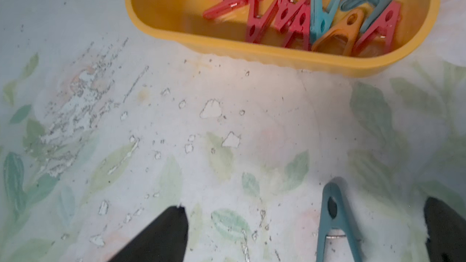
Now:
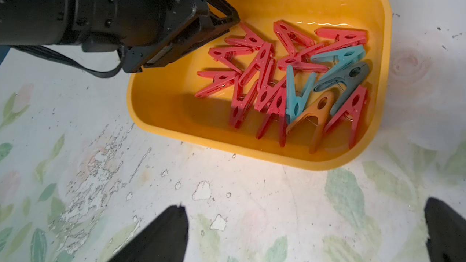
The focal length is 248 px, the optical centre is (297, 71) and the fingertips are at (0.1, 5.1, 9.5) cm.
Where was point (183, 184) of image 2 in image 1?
[188, 103]
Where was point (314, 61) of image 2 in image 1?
out of view
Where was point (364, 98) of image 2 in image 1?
[397, 14]
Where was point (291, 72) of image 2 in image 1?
out of view
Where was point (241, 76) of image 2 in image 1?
out of view
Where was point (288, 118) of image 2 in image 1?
[313, 35]
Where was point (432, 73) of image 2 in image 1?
out of view
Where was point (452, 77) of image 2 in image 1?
out of view
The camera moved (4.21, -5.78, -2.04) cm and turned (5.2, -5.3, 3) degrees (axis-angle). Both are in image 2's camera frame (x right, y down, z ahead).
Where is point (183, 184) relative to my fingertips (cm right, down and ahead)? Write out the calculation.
In image 1: (188, 103)
Lens distortion: small, but non-square pixels can throw off triangulation
Depth ≈ 26.9 cm
Right of the camera ≈ -12.5 cm
Down from the camera ≈ 11.4 cm
From the fingertips = (right, down, depth) − fingertips = (-12.5, 11.4, 26.9) − (0.1, 5.1, 9.5) = (-12.6, 6.3, 17.4) cm
Would the fingertips close on that exact spot? no
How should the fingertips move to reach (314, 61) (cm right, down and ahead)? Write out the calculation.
In image 1: out of view, so can't triangulate
Depth ≈ 27.6 cm
Right of the camera = (x − centre x) × depth / focal length = (314 − 297) × 27.6 / 248 = 1.9 cm
Down from the camera = (y − centre y) × depth / focal length = (61 − 71) × 27.6 / 248 = -1.1 cm
From the fingertips = (right, down, depth) − fingertips = (1.9, -1.1, 27.6) − (0.1, 5.1, 9.5) = (1.8, -6.2, 18.1) cm
Would the fingertips close on that exact spot? no
